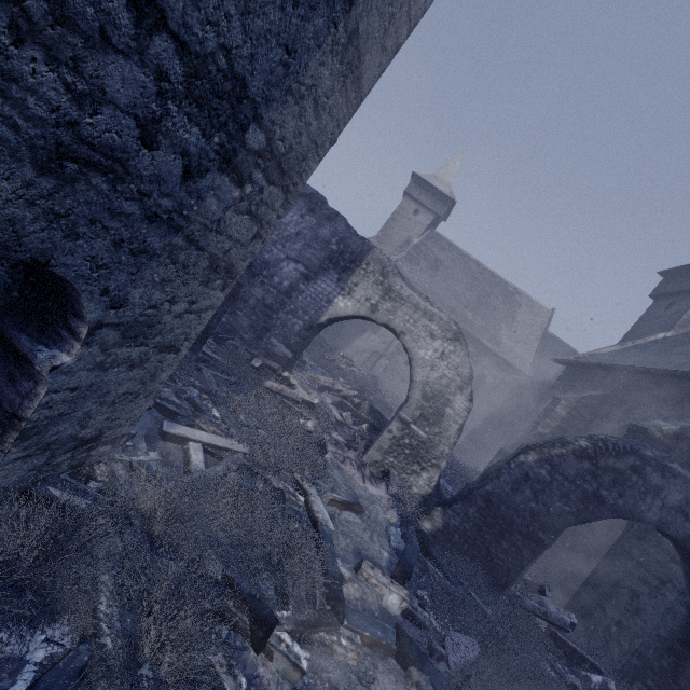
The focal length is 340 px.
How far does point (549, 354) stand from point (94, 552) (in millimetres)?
30634

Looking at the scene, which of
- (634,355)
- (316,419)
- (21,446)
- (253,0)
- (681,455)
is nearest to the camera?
(253,0)

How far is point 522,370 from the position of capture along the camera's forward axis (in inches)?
983

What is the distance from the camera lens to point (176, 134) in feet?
5.52

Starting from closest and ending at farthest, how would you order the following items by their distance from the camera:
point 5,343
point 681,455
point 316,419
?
point 5,343, point 316,419, point 681,455

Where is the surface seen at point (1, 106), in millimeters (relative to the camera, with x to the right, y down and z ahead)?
(-1097, -763, 1103)

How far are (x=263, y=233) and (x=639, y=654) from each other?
33.7ft

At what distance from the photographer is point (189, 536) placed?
2.91 meters

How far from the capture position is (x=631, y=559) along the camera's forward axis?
812cm

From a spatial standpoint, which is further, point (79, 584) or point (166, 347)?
point (166, 347)

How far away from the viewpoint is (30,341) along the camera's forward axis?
2021 mm

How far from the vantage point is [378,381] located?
21.5 metres

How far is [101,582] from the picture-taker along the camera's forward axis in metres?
2.27

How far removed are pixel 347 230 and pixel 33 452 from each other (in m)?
7.60

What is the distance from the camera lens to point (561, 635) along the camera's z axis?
616 centimetres

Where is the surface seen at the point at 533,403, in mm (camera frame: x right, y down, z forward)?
(9407, 2938, 17250)

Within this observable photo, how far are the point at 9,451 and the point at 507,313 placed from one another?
29.8 meters

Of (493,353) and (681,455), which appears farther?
(493,353)

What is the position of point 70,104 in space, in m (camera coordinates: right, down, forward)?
(-0.99, -0.87, 1.25)

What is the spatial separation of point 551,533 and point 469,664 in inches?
136

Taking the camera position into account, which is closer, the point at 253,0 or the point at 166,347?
the point at 253,0

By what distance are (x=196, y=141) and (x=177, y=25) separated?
0.49 m

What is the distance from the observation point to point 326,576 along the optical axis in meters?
3.80
